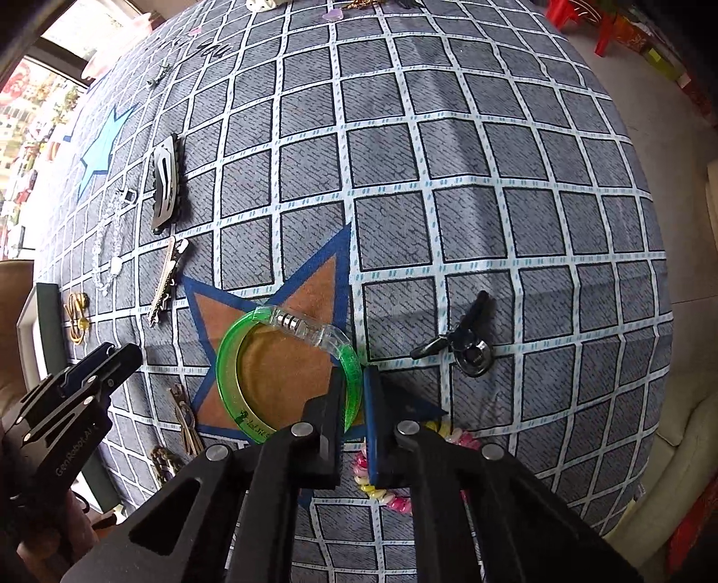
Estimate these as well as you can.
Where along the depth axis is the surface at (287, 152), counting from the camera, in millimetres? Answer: 136 mm.
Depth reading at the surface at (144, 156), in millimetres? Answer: 157 mm.
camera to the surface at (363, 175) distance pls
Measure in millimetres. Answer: 129 mm.
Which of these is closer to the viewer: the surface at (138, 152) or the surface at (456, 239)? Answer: The surface at (456, 239).
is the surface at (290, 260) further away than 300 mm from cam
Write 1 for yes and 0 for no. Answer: 0
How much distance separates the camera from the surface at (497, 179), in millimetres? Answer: 118 mm.
